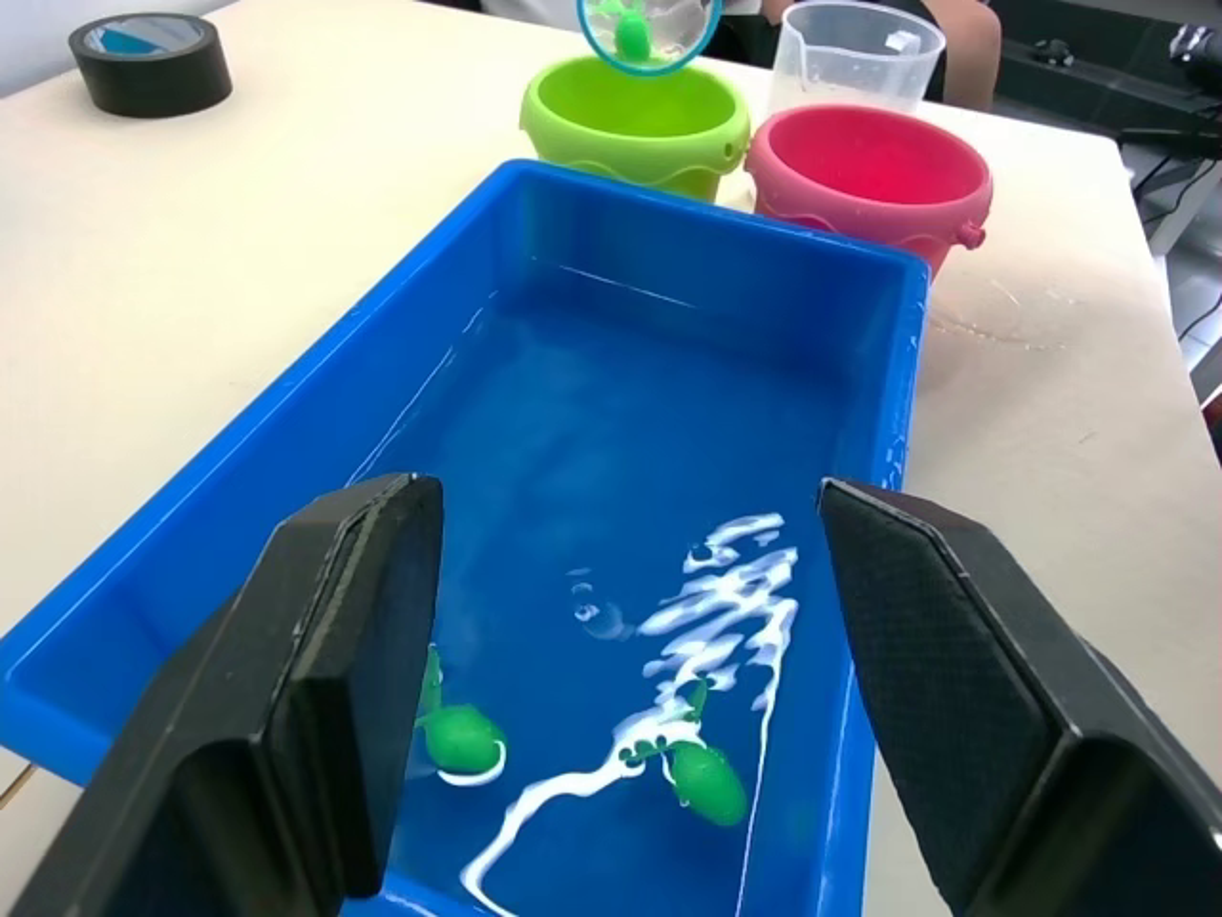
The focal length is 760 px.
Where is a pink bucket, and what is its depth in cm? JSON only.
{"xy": [850, 170], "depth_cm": 39.5}
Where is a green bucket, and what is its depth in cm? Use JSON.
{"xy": [669, 144], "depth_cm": 33.0}
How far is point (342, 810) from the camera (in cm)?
6.3
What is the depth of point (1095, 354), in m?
0.399
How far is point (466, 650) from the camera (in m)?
0.229
